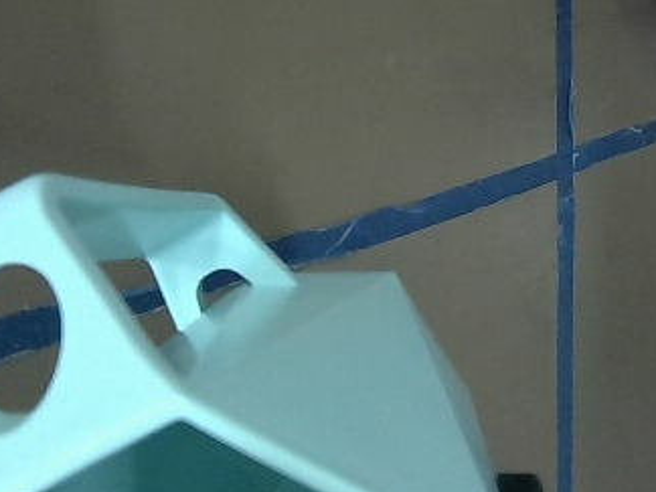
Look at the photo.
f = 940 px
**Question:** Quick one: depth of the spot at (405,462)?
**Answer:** Depth: 136mm.

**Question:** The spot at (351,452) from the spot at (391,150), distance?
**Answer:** Approximately 155mm.

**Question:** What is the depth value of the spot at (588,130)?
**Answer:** About 344mm.

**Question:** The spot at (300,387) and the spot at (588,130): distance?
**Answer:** Best guess: 237mm.

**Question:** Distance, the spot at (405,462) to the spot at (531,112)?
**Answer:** ~206mm

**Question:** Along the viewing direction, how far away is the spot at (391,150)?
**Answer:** 276mm, roughly.

